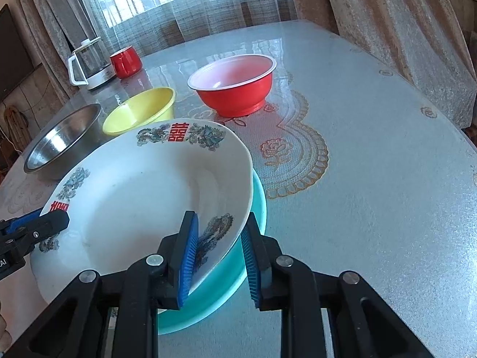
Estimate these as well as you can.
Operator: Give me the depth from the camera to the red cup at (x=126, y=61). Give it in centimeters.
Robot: About 58.3 cm.
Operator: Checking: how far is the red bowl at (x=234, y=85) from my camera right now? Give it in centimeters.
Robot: About 23.0 cm.
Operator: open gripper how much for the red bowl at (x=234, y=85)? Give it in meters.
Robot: About 0.089 m.
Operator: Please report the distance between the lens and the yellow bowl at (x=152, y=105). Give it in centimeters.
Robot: About 33.7 cm.
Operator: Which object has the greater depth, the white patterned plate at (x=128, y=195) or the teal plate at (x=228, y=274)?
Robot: The white patterned plate.
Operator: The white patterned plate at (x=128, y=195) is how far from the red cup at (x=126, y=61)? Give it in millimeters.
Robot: About 541 mm.
